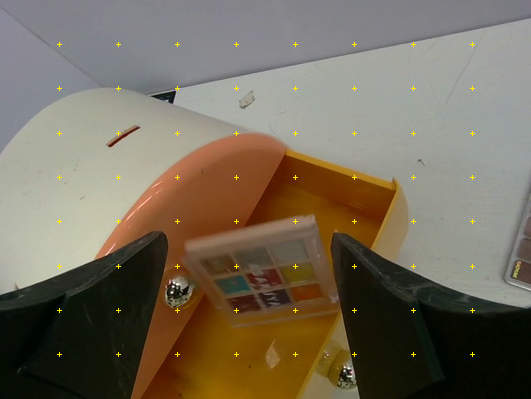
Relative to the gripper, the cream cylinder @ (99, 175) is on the left.
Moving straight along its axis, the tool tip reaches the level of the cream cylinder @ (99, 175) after 4.2 cm.
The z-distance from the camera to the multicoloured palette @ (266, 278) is 19.7 cm.
